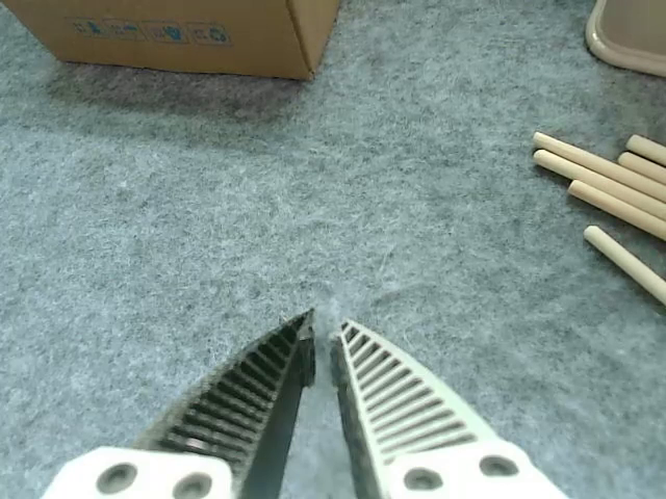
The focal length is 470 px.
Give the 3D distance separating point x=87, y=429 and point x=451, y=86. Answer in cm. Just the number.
19.3
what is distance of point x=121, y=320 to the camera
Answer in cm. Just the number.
18.5
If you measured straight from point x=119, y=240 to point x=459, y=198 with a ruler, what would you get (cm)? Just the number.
14.2
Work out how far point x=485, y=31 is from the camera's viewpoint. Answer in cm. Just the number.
20.6
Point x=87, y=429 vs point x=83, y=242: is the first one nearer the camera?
yep
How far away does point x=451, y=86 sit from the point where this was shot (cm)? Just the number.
19.8
